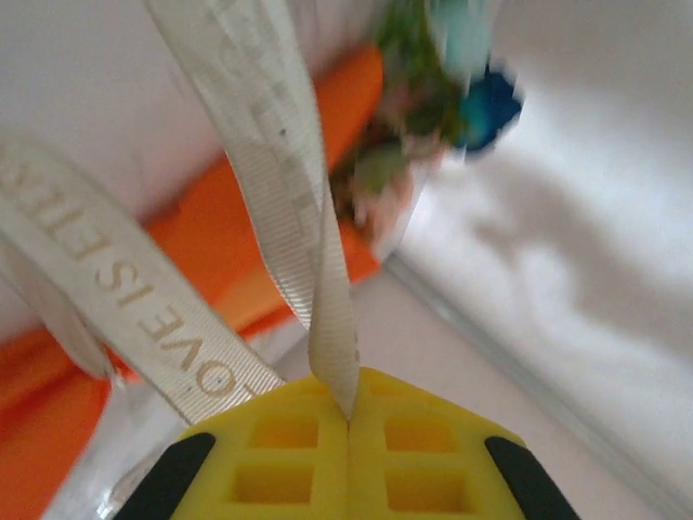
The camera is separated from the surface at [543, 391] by 0.83 meters.
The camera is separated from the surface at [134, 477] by 0.58 meters.
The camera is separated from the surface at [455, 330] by 0.89 meters.
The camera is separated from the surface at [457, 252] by 0.76 meters.
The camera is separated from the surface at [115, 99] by 0.18 meters.
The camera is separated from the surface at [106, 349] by 0.23 meters.
